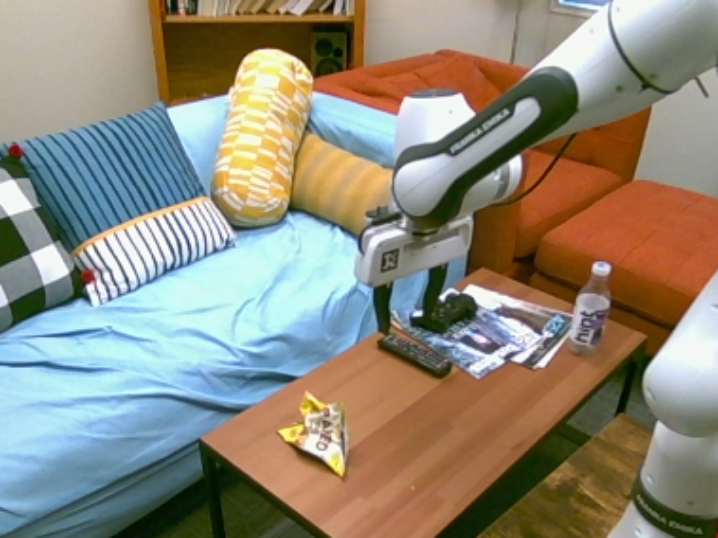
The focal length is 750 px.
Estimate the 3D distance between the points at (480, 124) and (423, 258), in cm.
30.2
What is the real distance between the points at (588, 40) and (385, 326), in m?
0.498
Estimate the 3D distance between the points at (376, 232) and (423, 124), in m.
0.154
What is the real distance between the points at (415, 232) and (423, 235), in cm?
1.2
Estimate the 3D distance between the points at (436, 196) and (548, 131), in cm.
14.4
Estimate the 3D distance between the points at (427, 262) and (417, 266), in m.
0.018
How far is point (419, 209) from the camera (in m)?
0.881
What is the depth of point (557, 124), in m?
0.768
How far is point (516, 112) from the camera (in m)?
0.777
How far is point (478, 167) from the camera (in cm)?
82.2
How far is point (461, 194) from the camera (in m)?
0.856
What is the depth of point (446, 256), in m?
1.114
